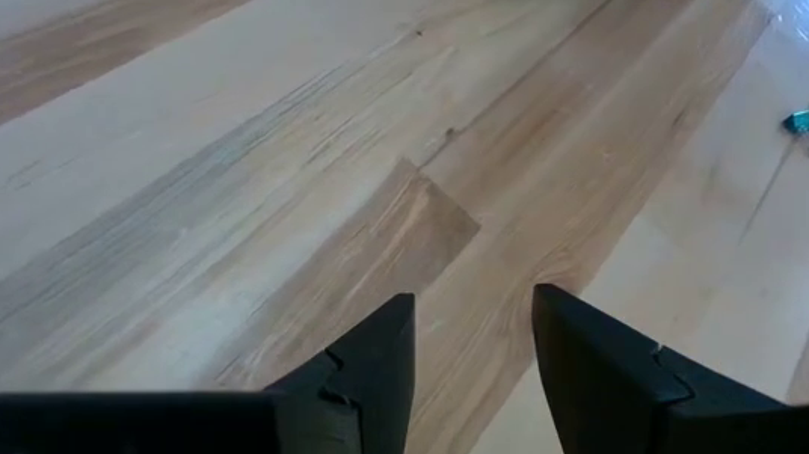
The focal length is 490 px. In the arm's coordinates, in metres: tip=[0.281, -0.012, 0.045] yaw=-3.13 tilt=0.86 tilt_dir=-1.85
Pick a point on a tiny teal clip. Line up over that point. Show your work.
Tiny teal clip: at (802, 121)
Going straight down, the gripper lands at: (412, 358)
Gap right in the picture: about 0.207 m
Gap up in the picture: about 0.133 m
Picture right, in the arm's axes = (cos(yaw), sin(yaw)) = (cos(-3.13), sin(-3.13)) = (-1.000, -0.012)
Picture up, in the arm's axes = (-sin(yaw), cos(yaw)) = (0.012, -1.000)
Move = gap right * picture right + gap up * picture up = 0.207 * (-1.000, -0.012) + 0.133 * (0.012, -1.000) = (-0.205, -0.135) m
Target = tip + move = (0.281, -0.012) + (-0.205, -0.135) = (0.076, -0.147) m
Distance to move = sqrt((-0.205)^2 + (-0.135)^2) = 0.245 m
Lined up before the move (within 0.02 m)? 0.245 >= 0.02, so no
